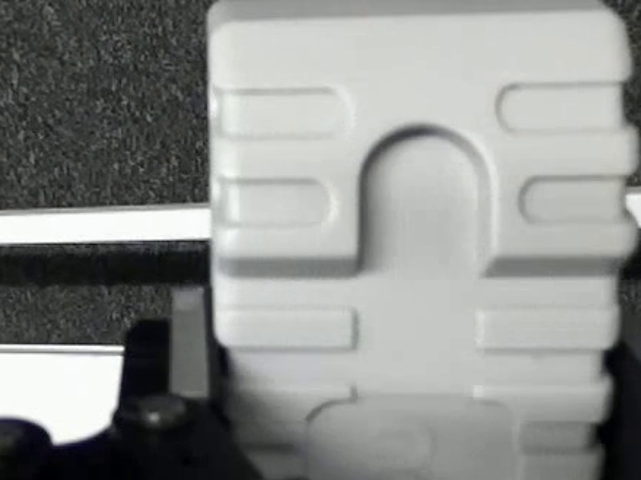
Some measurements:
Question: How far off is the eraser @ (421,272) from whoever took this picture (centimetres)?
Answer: That's 15.3 centimetres.

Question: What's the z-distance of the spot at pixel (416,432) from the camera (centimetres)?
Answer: The depth is 15.7 centimetres.

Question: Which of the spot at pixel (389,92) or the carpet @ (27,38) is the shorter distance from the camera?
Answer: The spot at pixel (389,92) is the nearer one.

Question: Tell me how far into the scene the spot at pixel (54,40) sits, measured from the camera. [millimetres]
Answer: The camera is 989 millimetres from the spot at pixel (54,40).

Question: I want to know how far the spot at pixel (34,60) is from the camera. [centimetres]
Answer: About 99.9 centimetres from the camera.

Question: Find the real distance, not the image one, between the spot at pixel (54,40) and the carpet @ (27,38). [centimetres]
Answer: Somewhere around 3.0 centimetres.

